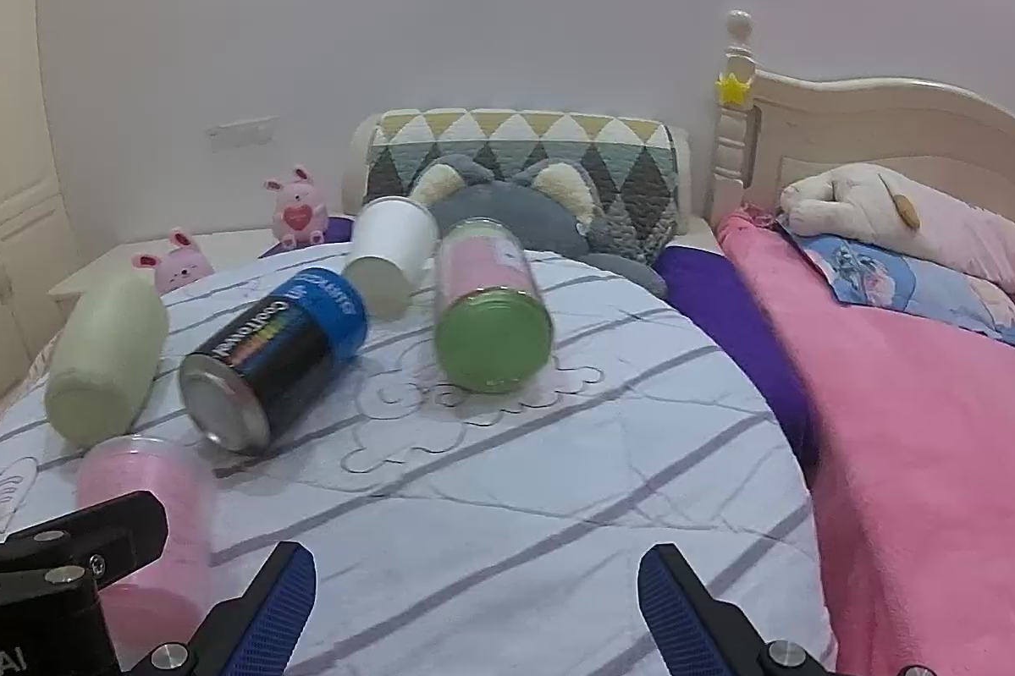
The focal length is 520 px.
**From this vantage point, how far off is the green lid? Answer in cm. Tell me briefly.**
The green lid sits about 27.4 cm away.

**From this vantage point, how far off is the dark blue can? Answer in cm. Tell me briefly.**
The dark blue can sits about 24.0 cm away.

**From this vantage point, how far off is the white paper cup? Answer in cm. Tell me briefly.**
The white paper cup sits about 36.9 cm away.

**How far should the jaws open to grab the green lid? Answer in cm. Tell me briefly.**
Looks like 6.2 cm.

